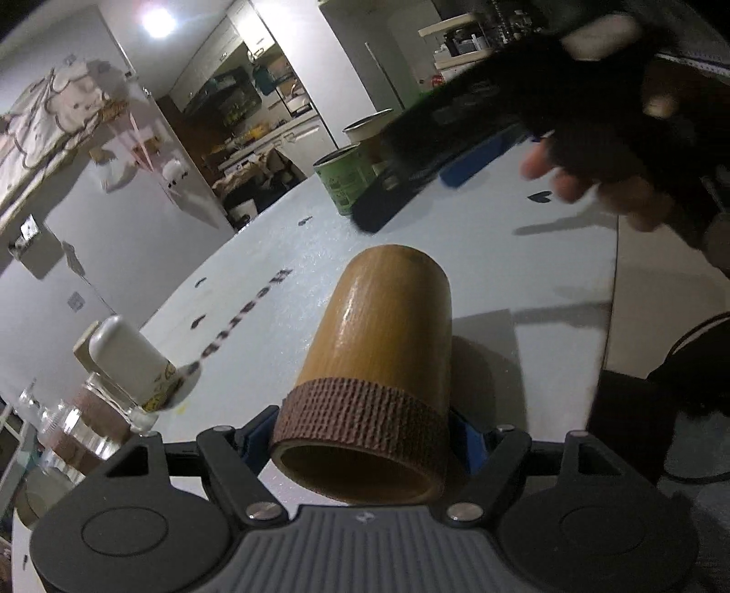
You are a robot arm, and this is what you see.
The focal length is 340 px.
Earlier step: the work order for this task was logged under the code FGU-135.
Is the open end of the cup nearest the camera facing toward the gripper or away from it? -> Its open end is facing toward the gripper.
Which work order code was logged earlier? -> FGU-135
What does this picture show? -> A tilted view of a white table with a brown wooden cup between the black gripper's jaws, other cups and glass containers nearby, and a hand holding a dark device at the upper right.
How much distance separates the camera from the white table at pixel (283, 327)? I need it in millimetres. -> 310 millimetres
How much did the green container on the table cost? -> The photo can't show what the green container cost.
